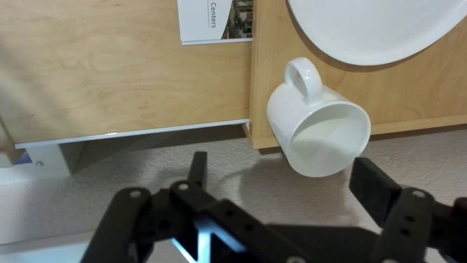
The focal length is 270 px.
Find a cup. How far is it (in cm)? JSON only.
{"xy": [320, 123], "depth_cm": 31.2}
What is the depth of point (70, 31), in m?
0.296
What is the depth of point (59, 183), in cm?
48.0
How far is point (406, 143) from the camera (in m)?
0.564
